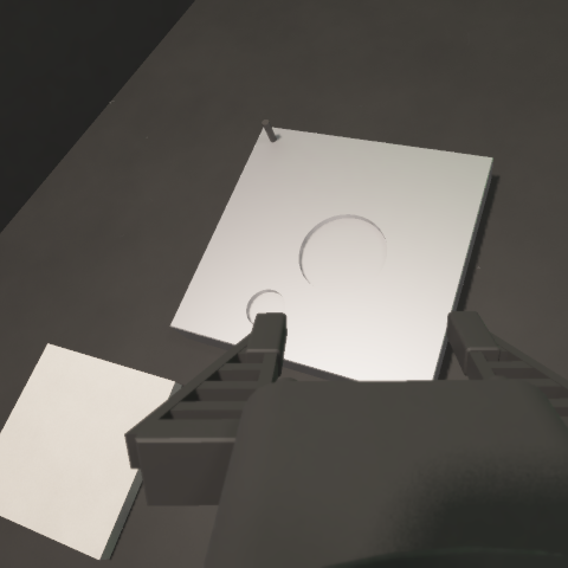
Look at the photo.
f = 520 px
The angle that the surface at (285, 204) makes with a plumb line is 90 deg.
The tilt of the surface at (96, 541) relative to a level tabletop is 0 deg.
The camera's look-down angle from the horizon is 60 deg.
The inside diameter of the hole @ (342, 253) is 4.6 centimeters.
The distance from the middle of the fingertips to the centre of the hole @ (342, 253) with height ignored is 8.0 centimeters.
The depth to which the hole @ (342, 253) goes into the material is 0.4 centimeters.
